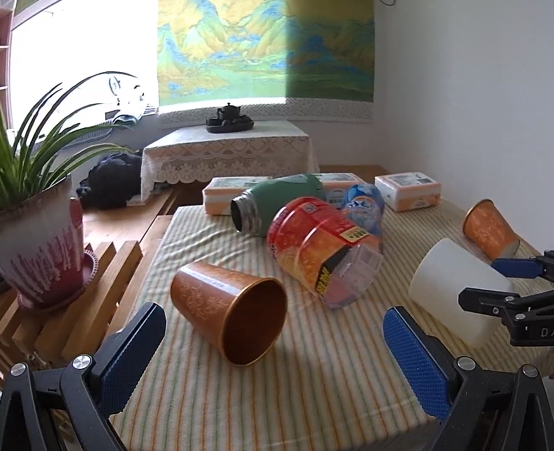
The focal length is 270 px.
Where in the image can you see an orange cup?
[231,312]

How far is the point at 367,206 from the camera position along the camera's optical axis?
318 mm

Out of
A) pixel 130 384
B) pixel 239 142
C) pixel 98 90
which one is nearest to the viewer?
pixel 130 384

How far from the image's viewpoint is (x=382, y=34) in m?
1.383

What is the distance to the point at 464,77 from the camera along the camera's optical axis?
843mm

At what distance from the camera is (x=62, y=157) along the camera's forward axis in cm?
154.7

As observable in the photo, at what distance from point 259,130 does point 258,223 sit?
3.237 feet

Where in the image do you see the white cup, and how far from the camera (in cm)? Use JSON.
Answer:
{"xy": [453, 291], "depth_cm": 19.0}

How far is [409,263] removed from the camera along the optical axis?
314 millimetres

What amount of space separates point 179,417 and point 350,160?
6.240 ft

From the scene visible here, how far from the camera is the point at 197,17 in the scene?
1261 mm

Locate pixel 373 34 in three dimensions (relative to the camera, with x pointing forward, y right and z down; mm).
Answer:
(1390, 671, -1318)

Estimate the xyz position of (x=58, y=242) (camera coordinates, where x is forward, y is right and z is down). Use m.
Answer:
(0.226, -0.249, 0.020)

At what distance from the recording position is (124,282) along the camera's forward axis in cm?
33.7

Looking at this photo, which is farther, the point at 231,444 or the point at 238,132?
the point at 238,132

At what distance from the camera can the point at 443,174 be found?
3.779ft

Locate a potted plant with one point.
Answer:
(32, 243)

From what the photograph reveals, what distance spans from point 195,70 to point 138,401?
177.8 cm

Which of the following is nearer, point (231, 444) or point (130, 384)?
point (130, 384)

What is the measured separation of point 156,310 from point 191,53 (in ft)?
5.886
